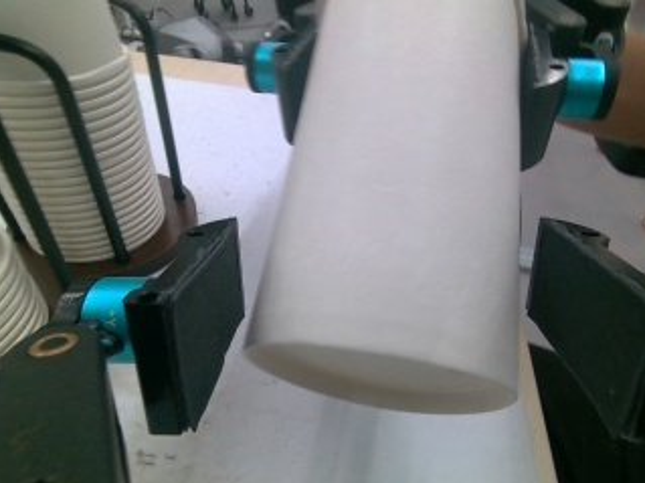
depth from camera for the point at (494, 372)
A. 0.053 m B. 0.088 m C. 0.032 m D. 0.145 m
B. 0.088 m
If I'm looking through this camera, how far away is the point at (189, 93)?
A. 0.224 m B. 0.321 m C. 0.459 m D. 0.157 m
C. 0.459 m
Which of the cup at (395, 203) or the point at (79, 326) is the shorter distance from the camera?
A. the cup at (395, 203) B. the point at (79, 326)
B. the point at (79, 326)
Quick one: the point at (29, 429) nearer the lens than the point at (211, 447)?
A. Yes B. No
A. Yes
how far away is the point at (474, 387) from the camera in this shot
A. 0.091 m B. 0.057 m C. 0.146 m
A. 0.091 m
From the camera, how far is the point at (494, 393)?
A. 0.093 m B. 0.057 m C. 0.151 m
A. 0.093 m
